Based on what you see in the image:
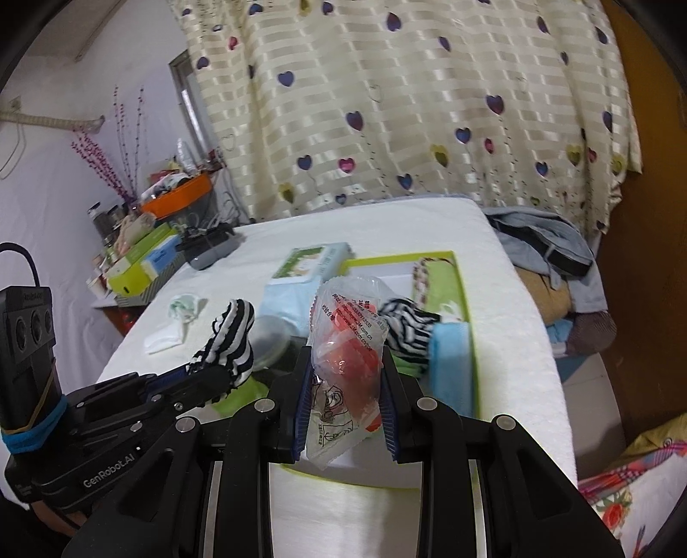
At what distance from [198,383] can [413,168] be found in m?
0.739

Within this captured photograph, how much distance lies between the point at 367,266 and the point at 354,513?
0.302 m

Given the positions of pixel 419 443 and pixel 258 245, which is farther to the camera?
pixel 258 245

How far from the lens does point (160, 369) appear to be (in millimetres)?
347

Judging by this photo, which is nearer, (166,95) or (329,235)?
(329,235)

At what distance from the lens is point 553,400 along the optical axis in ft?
0.552

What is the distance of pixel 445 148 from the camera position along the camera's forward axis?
642mm

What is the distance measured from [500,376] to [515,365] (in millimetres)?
21

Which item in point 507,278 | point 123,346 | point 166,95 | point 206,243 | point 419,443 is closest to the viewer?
point 419,443

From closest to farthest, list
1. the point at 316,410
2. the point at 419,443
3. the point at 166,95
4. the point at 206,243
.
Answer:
the point at 419,443, the point at 316,410, the point at 206,243, the point at 166,95

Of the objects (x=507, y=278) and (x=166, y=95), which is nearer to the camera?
(x=507, y=278)

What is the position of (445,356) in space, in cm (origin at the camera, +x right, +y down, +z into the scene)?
(8.4, 5.6, 19.9)

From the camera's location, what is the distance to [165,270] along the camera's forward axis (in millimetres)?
646

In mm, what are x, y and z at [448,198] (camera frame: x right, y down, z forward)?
(243, -203, 541)

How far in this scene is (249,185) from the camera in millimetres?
721

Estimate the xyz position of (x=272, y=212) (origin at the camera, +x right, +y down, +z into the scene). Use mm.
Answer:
(-218, -237, 795)

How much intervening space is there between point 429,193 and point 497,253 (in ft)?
1.402

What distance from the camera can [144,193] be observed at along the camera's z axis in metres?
0.762

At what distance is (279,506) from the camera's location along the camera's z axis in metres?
0.167

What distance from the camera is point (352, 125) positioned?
0.675 m

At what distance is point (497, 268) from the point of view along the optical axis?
327mm

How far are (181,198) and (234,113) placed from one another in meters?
0.366
